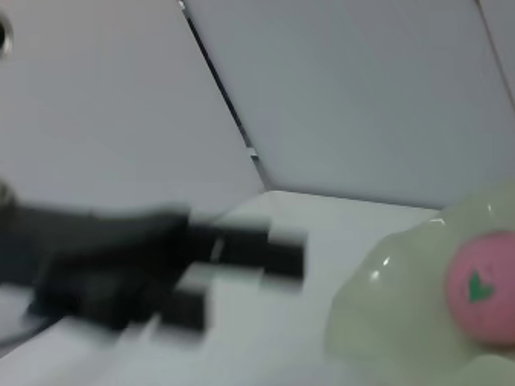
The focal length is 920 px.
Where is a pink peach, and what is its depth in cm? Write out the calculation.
Location: (509, 289)
Edges: (509, 232), (509, 347)
Span in the image = 347 - 232 = 115 px
Actual span ≈ 6.2 cm
Depth = focal length * actual span / span in the image = 920 * 6.2 / 115 = 49.6 cm
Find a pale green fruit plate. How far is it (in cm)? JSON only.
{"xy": [402, 324], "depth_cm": 53.5}
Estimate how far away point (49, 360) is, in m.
0.819
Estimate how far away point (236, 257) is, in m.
0.398
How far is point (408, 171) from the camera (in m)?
0.736
